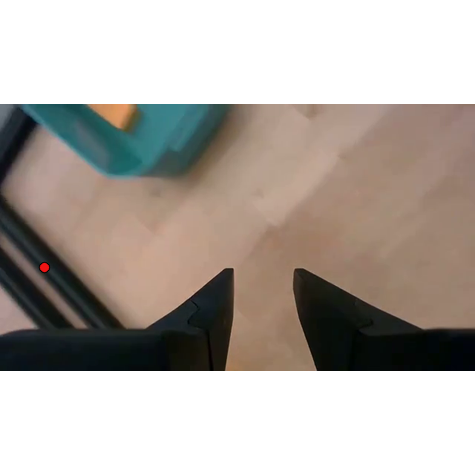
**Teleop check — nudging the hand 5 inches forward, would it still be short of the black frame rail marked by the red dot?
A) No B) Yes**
B) Yes

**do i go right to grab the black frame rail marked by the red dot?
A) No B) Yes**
A) No

